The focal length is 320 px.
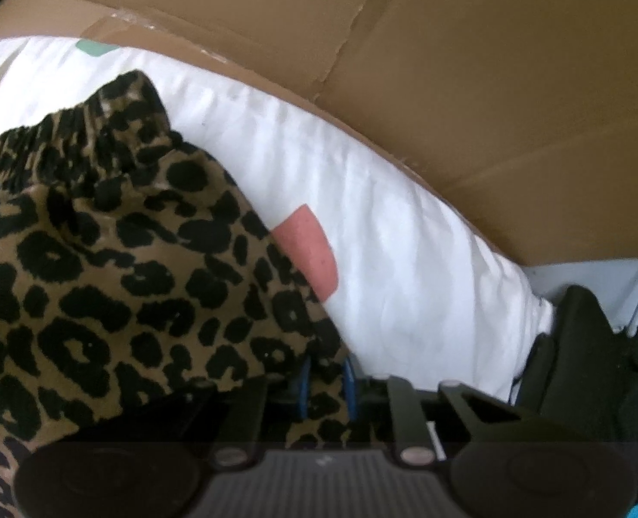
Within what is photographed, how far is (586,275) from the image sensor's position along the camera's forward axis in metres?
0.217

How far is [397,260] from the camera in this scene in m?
0.195

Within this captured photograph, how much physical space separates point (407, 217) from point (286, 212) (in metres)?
0.082

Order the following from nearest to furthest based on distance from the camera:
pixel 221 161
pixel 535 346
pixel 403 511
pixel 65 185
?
pixel 403 511
pixel 65 185
pixel 221 161
pixel 535 346

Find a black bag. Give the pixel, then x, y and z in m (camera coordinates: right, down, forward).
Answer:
[586, 354], at (0.248, 0.082, 0.208)

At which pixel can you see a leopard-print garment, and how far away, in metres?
(113, 264), 0.116 metres

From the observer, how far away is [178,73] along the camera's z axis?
16.6 cm

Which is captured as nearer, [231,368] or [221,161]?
[231,368]

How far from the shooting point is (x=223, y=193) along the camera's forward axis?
0.142 metres

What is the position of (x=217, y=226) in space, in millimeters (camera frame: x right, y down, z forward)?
(-45, -15, 136)

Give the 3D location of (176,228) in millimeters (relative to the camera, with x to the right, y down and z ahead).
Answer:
(-62, -14, 129)

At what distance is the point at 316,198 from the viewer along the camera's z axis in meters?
0.183

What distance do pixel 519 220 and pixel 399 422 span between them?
0.200 meters

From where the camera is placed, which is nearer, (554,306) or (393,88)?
(393,88)

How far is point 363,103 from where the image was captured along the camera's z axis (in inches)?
7.67

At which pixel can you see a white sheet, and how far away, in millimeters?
[371,264], 188 millimeters

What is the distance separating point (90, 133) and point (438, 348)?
23.7 centimetres

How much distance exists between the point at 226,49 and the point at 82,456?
0.792 feet

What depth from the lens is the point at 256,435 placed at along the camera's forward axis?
0.064 meters

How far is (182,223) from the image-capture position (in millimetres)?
130
